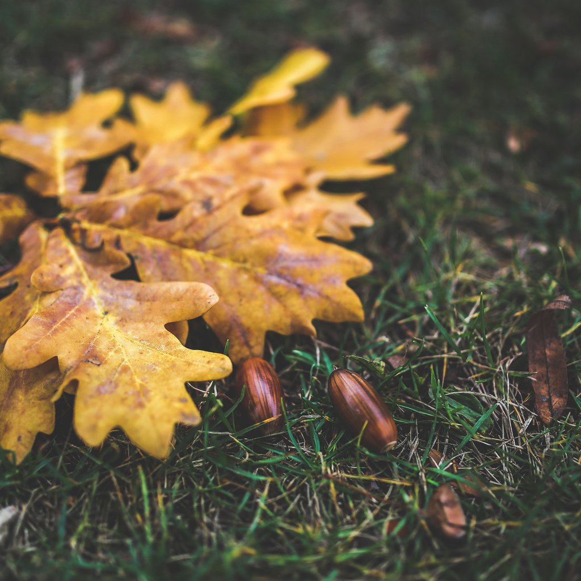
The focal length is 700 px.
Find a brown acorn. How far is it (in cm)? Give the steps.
Pixel: (362, 410)
Edge pixels: (333, 371), (391, 449)
Apparent span = √((391 − 333)² + (449 − 371)²) = 97 px
True span ≈ 2.9 cm
Distance from the camera = focal length × true span / apparent span = 700 × 2.9 / 97 = 20.9 cm
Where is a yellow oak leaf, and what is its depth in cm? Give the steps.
Pixel: (245, 266)
Edge pixels: (80, 224), (360, 304)
Apparent span = √((360 − 80)² + (304 − 224)²) = 291 px
True span ≈ 9.3 cm
Distance from the camera = focal length × true span / apparent span = 700 × 9.3 / 291 = 22.4 cm
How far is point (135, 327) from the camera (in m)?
0.211
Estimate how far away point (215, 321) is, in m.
0.223
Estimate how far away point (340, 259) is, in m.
0.230
